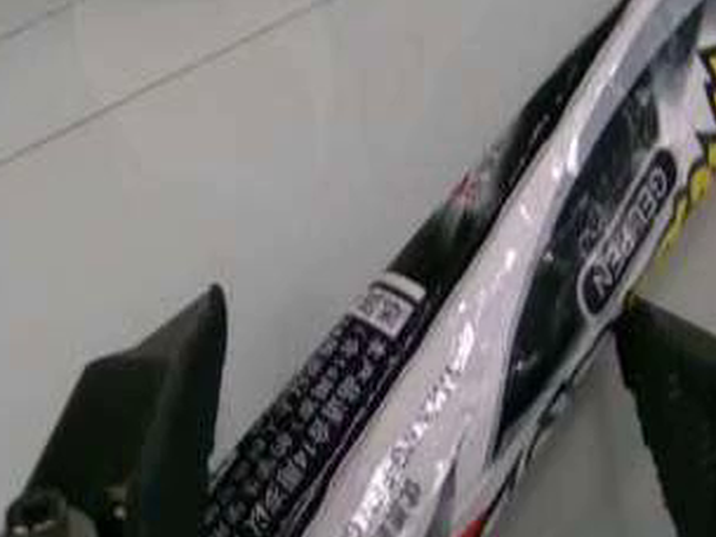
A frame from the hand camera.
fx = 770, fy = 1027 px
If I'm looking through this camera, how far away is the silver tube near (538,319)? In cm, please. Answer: 12.6
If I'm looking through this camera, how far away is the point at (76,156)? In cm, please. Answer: 19.6
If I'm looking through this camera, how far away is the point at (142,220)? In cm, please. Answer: 18.1
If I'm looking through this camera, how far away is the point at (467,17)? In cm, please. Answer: 19.4
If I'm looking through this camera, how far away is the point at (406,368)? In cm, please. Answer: 12.5
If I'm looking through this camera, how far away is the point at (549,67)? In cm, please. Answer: 18.0
